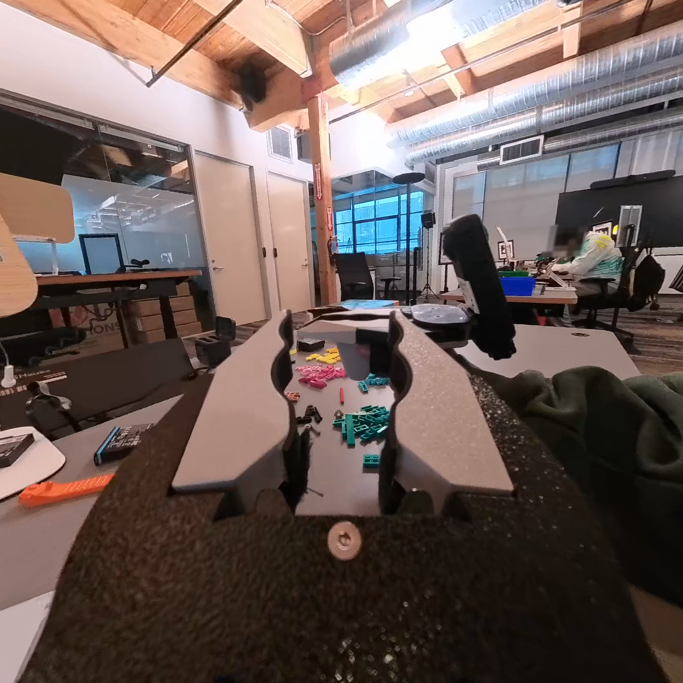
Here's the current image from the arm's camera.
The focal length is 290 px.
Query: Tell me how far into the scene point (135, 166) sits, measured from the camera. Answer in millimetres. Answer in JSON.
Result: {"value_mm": 3283}
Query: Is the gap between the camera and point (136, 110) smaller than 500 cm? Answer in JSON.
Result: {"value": true}
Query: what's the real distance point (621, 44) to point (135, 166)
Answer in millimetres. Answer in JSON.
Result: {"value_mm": 5563}
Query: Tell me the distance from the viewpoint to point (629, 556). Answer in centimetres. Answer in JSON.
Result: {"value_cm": 16.7}
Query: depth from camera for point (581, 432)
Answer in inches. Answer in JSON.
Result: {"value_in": 7.4}
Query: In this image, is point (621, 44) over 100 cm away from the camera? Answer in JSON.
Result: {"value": true}
